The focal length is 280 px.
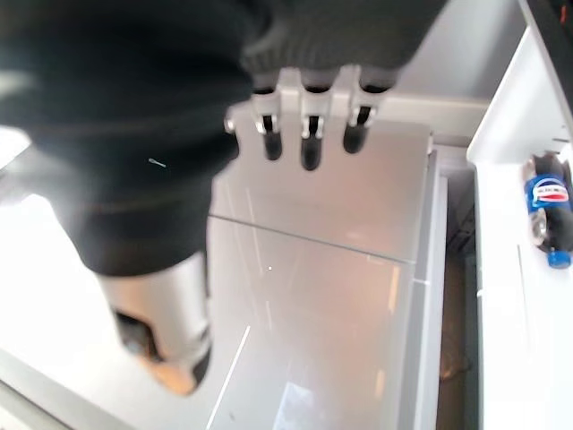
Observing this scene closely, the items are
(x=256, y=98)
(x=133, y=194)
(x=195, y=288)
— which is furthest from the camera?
(x=256, y=98)

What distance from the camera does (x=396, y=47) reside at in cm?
8.3

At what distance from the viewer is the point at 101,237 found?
62 mm

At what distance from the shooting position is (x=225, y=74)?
0.058 m

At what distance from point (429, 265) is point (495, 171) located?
315 mm

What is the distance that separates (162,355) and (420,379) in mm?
478

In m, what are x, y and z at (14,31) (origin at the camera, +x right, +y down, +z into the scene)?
(-0.038, -0.029, 0.041)

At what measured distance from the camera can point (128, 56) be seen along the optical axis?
0.150 ft

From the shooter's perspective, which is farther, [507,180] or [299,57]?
[507,180]

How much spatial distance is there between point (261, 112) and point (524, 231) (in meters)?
0.631

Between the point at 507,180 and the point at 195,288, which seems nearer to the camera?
the point at 195,288

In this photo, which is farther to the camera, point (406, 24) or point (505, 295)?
point (505, 295)

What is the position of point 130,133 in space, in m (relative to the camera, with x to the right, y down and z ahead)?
(-0.026, -0.018, 0.052)

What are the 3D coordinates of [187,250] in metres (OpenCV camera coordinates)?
(-0.022, 0.005, 0.072)

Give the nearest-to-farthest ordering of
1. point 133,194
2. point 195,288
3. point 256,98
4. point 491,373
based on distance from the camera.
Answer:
point 133,194, point 195,288, point 256,98, point 491,373

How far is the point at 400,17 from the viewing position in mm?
74

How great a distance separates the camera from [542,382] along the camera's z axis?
1.317ft

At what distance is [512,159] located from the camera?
0.654m

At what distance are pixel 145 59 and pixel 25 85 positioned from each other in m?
0.019

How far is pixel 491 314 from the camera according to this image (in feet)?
1.570

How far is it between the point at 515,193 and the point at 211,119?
76.9 centimetres

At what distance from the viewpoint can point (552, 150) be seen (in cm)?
60.0

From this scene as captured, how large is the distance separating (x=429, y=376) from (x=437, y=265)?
0.223 m
